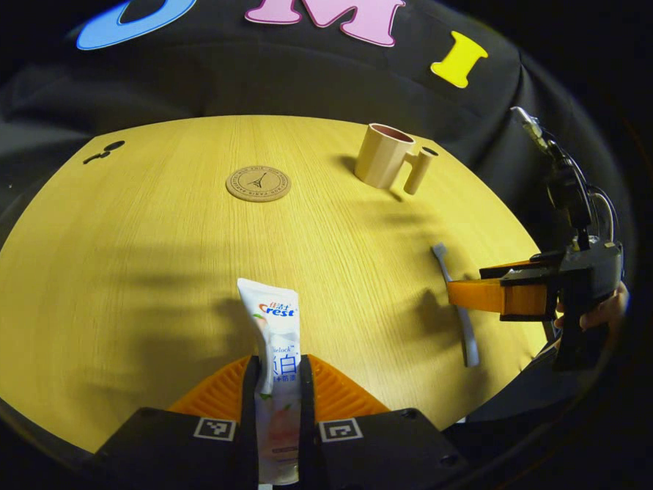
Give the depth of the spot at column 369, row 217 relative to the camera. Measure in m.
It's roughly 0.316 m from the lens.
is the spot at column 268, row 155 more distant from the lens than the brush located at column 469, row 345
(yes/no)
yes
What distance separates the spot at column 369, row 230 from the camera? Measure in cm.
Somewhere near 29.8 cm.
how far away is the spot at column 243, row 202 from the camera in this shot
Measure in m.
It's about 0.278 m away.
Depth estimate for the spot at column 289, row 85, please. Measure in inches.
It's about 17.5 in away.
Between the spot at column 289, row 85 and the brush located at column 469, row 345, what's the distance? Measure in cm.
That's roughly 66.0 cm.
